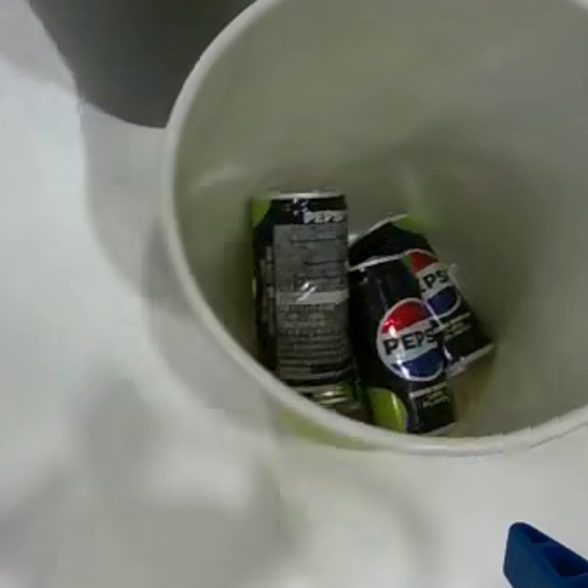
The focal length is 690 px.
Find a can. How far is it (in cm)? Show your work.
Position in the image: (399, 355)
Endpoints: (355, 355), (438, 339)
Apparent size = sqrt((438 - 355)^2 + (355 - 339)^2) = 85 px
Real size: about 4.9 cm
Depth = focal length * real size / apparent size = 690 * 4.9 / 85 = 39.8 cm
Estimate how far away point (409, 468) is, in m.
0.453
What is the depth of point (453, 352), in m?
0.411
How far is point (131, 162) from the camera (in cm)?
51.7
